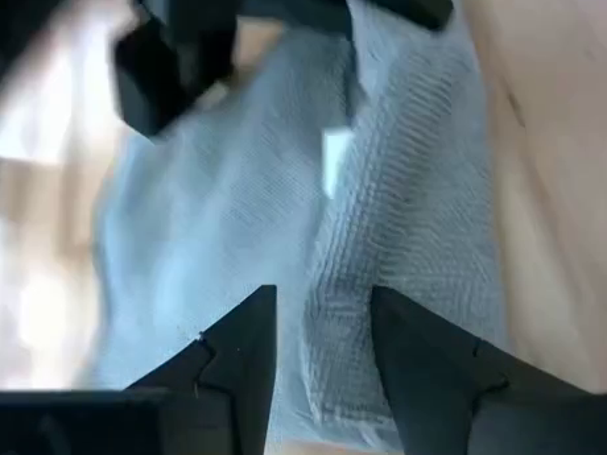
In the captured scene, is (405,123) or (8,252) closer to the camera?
(405,123)

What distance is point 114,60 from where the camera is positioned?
15.0cm

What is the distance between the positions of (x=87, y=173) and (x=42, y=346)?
117mm

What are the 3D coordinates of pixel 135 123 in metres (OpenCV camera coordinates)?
(-0.066, -0.041, 0.164)

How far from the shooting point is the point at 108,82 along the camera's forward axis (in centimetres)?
30.0

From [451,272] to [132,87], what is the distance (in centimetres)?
12.6

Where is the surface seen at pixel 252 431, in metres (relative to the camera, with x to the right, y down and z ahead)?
(-0.009, 0.035, 0.073)

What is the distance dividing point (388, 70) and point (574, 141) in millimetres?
51

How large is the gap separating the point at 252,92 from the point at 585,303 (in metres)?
0.141

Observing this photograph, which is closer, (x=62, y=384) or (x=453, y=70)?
(x=453, y=70)

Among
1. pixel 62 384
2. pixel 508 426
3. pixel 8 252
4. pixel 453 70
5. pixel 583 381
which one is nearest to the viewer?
pixel 508 426

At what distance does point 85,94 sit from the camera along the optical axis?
12.67 inches

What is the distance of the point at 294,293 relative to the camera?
0.148m

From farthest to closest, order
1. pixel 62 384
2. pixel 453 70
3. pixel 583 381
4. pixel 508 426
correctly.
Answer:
pixel 62 384 → pixel 453 70 → pixel 583 381 → pixel 508 426

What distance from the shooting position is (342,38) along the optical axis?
0.158 meters

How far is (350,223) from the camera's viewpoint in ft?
0.361

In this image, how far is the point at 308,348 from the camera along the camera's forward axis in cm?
11.0

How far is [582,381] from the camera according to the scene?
0.322 ft

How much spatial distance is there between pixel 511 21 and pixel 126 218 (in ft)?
0.605

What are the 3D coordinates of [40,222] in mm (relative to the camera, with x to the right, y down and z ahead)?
(-202, -4, 318)

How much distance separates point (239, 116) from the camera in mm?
186

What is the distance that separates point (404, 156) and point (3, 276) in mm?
359

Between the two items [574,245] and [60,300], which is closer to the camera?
[574,245]
